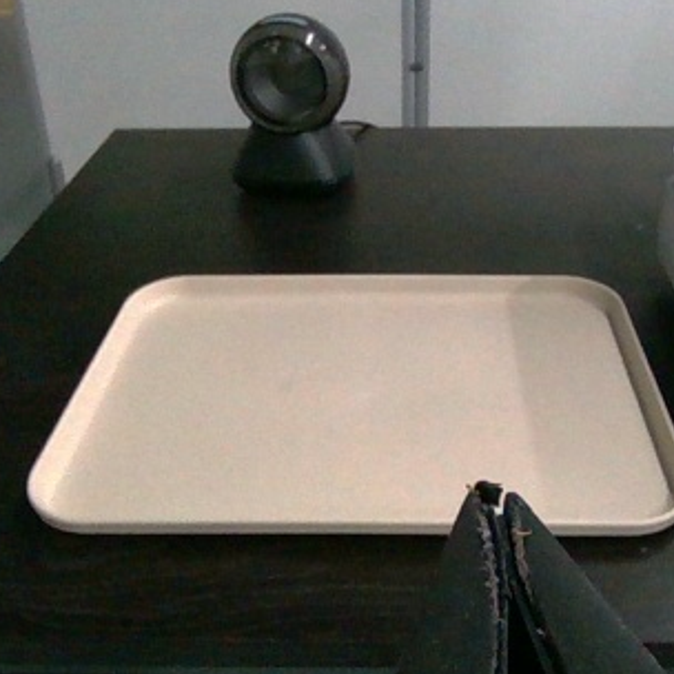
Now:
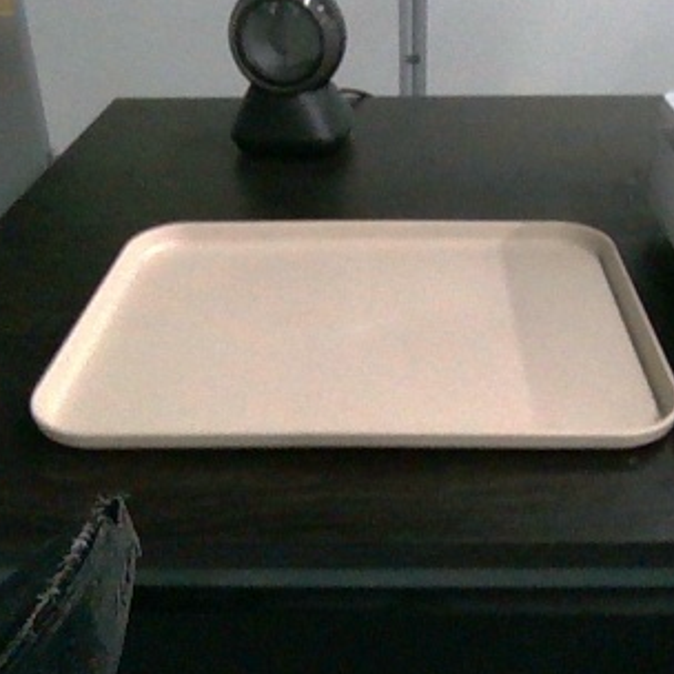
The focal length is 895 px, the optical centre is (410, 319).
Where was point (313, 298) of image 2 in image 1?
[317, 360]
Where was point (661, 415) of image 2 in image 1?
[673, 500]
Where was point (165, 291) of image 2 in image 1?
[165, 352]
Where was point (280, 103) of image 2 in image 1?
[282, 142]
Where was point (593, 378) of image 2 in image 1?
[602, 454]
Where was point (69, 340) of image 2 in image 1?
[68, 411]
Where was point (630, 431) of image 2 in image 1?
[643, 518]
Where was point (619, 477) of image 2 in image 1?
[631, 569]
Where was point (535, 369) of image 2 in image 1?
[543, 443]
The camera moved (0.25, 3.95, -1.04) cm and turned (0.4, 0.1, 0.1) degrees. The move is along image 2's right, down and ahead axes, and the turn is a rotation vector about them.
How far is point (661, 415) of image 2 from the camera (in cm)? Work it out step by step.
Same point in image 1: (673, 500)
Lens distortion: small
Without the rotation = (673, 500) rotated by (-0.4, -0.1, -0.1) degrees = (672, 506)
Shift in y = 506 - 415 = 91 px
Pixels from centre = 506 - 319 = 187 px
Depth = (focal length * move down - pixels from centre * move ahead) / shift = (895 * 3.95 - 187 * (-1.04)) / 91 = (3535.25 - (-194.48)) / 91 = 3729.73 / 91 = 41.0 cm
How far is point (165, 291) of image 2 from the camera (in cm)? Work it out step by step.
Same point in image 1: (165, 352)
Lens distortion: small
Without the rotation = (165, 352) rotated by (-0.4, -0.1, -0.1) degrees = (163, 359)
Shift in y = 359 - 291 = 68 px
Pixels from centre = 359 - 319 = 40 px
Depth = (focal length * move down - pixels from centre * move ahead) / shift = (895 * 3.95 - 40 * (-1.04)) / 68 = (3535.25 - (-41.6)) / 68 = 3576.85 / 68 = 52.6 cm
